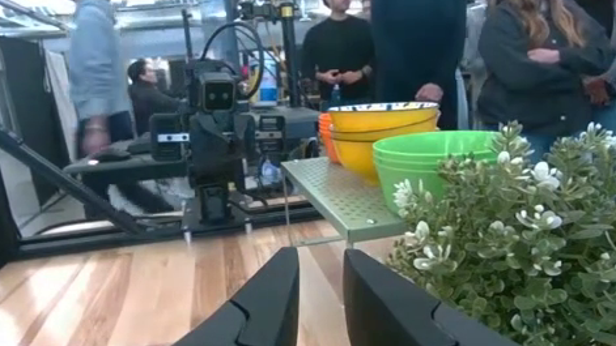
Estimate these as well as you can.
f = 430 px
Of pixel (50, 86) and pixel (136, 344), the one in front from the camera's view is pixel (136, 344).
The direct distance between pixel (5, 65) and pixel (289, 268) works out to 4.366 m.
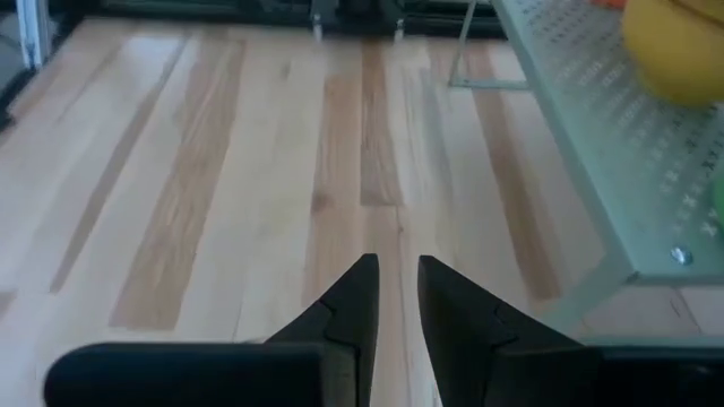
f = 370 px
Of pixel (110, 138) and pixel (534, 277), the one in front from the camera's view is pixel (534, 277).
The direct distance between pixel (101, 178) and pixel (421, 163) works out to 0.297 m.
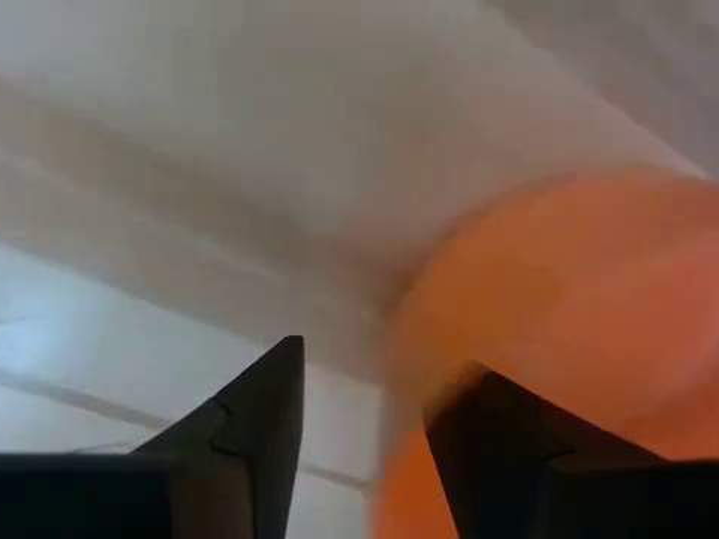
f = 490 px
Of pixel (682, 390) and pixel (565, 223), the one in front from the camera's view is pixel (565, 223).
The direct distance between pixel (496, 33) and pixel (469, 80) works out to 0.009 m.
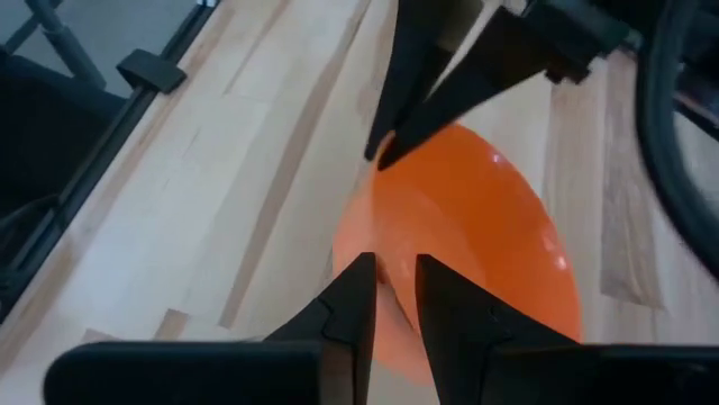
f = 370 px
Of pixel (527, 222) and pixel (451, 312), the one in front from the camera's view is pixel (451, 312).
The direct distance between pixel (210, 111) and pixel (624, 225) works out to 0.325 m.
